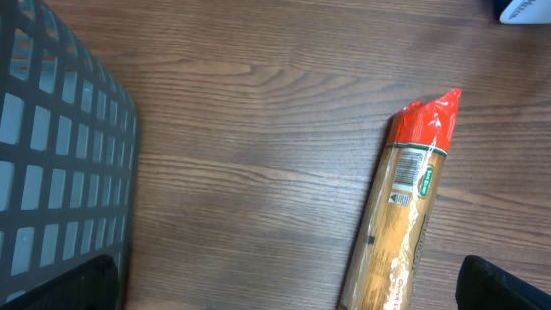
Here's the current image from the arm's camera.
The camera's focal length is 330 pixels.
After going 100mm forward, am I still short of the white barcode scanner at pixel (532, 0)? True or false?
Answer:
True
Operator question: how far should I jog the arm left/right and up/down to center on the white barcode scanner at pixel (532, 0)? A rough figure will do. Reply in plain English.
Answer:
Adjust 276mm to the right and 74mm up.
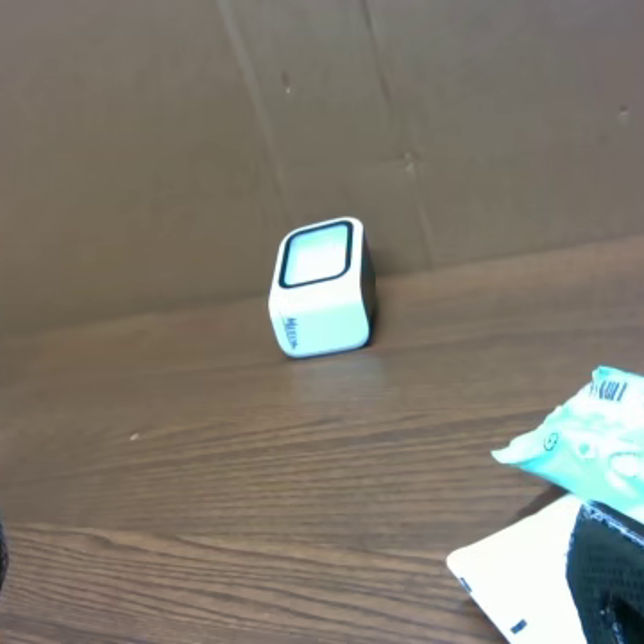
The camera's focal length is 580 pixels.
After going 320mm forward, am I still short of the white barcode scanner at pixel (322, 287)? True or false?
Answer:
True
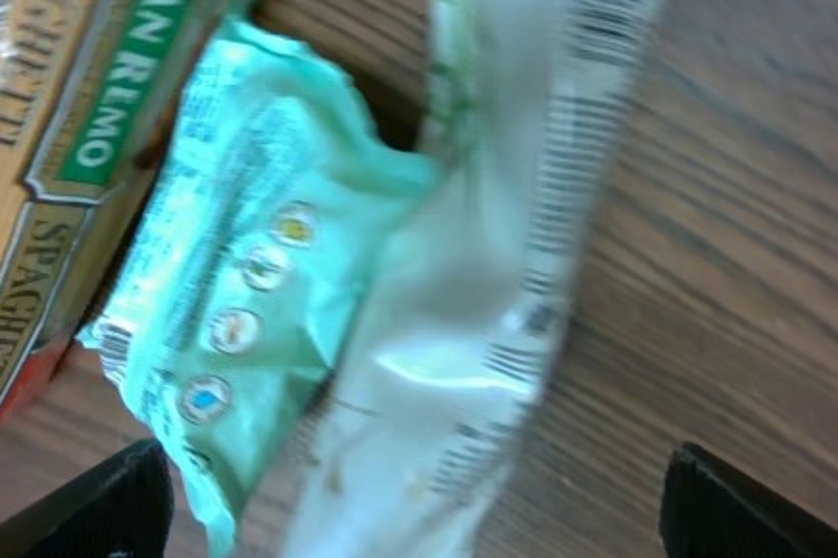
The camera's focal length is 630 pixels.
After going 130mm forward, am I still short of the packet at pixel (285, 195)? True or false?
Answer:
False
